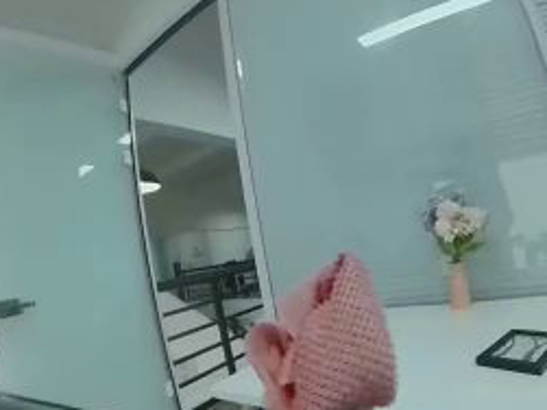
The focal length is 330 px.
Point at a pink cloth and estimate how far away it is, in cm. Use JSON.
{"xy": [325, 363], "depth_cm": 10.0}
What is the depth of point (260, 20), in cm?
120.9
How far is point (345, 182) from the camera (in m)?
1.08
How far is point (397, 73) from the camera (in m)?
0.94
